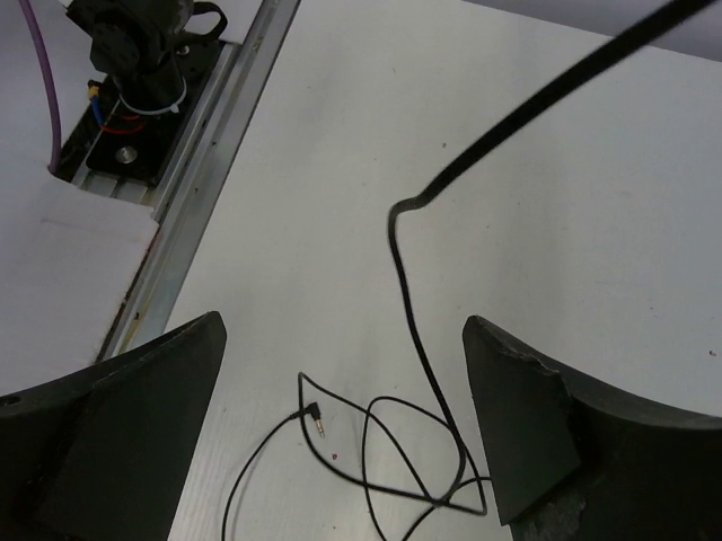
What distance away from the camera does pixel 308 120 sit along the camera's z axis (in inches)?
18.61

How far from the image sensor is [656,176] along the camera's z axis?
1.615 ft

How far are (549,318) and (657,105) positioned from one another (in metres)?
0.340

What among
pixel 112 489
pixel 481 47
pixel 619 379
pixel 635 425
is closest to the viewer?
pixel 635 425

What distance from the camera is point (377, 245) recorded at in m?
0.421

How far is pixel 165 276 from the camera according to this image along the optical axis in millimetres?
389

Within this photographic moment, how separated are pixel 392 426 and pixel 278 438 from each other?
0.297ft

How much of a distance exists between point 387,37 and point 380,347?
38.8cm

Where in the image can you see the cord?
(407,304)

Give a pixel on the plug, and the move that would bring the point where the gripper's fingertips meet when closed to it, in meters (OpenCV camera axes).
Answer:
(316, 417), offset (-0.029, 0.095, 0.200)

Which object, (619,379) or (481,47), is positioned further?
(481,47)

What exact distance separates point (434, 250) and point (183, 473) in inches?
13.27

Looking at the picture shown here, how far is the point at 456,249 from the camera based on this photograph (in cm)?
42.8

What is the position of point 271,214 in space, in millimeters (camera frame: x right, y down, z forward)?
(-86, -60, 422)

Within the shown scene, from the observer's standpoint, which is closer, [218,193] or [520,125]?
[218,193]

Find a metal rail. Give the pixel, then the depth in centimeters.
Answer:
(192,192), 42.8 centimeters

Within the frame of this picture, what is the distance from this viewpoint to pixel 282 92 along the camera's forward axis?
485mm

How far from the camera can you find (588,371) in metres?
0.391

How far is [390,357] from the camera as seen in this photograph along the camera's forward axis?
1.241 ft

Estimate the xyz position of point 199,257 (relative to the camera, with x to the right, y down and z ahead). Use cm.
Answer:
(-14.6, -1.8, 39.6)
